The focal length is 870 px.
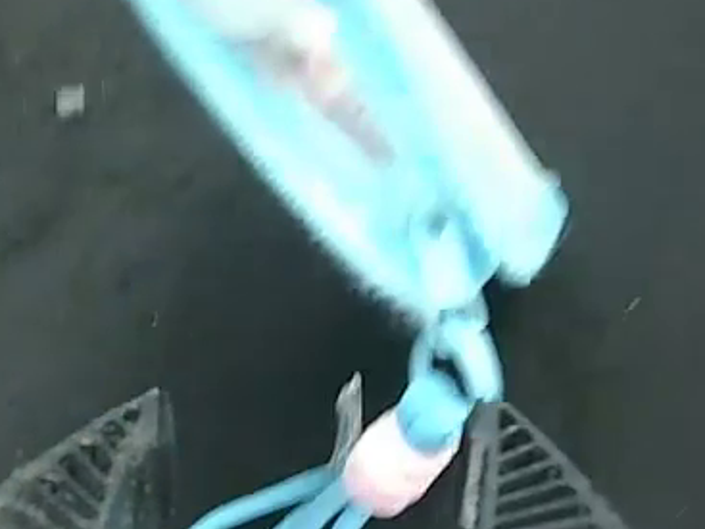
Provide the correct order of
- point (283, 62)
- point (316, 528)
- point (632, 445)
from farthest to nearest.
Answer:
1. point (632, 445)
2. point (316, 528)
3. point (283, 62)

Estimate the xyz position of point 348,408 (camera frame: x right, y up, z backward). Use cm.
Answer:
(-0.1, -4.4, -26.7)

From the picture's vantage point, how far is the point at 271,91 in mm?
157

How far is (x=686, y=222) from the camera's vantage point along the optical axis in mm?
329

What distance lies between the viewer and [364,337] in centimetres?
27.9

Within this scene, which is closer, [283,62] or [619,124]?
[283,62]

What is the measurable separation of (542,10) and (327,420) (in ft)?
0.634

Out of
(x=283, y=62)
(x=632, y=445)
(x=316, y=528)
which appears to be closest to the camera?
(x=283, y=62)

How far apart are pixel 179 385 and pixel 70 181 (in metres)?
0.078

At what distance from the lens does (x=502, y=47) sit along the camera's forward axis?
0.345 metres

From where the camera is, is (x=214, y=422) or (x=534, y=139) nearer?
(x=214, y=422)

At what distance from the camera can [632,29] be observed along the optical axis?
1.195ft

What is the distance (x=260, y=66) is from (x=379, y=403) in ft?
0.460

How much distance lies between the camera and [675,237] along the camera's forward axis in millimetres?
325

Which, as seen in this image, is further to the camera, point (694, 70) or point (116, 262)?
point (694, 70)

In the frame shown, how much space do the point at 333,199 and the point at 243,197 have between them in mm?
132

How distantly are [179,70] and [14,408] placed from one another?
13.3 centimetres

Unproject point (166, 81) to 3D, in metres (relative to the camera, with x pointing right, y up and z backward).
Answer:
(-0.065, 0.065, -0.301)

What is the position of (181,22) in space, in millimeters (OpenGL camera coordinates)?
(-30, 43, -151)

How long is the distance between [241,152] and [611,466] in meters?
0.156

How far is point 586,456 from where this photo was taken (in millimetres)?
282

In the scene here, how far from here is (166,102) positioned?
11.71 inches

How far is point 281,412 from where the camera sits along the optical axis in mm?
262
